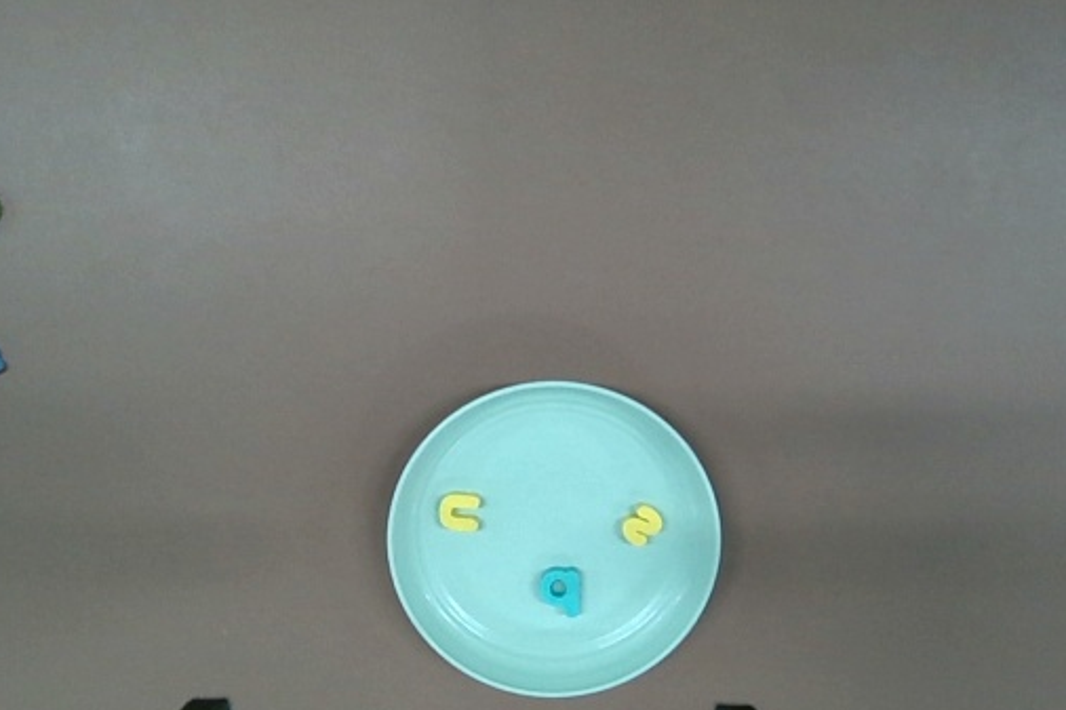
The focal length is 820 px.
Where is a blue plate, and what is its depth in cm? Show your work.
Pixel: (555, 521)
Endpoints: (388, 539), (719, 539)
Apparent span = 719 - 388 = 331 px
True span ~ 19.8 cm
Distance = focal length * true span / apparent span = 820 * 19.8 / 331 = 49.1 cm
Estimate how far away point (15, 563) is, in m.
0.525
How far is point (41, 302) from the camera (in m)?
0.490
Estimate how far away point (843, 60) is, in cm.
45.2
